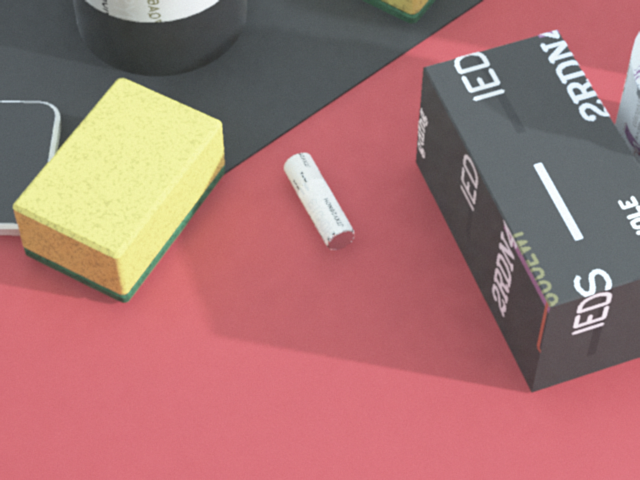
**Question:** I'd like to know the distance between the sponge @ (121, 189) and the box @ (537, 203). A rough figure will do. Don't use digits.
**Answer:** seven inches

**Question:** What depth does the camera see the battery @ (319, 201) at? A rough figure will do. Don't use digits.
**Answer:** thirty inches

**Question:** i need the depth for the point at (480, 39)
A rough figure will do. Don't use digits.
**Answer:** thirty-three inches

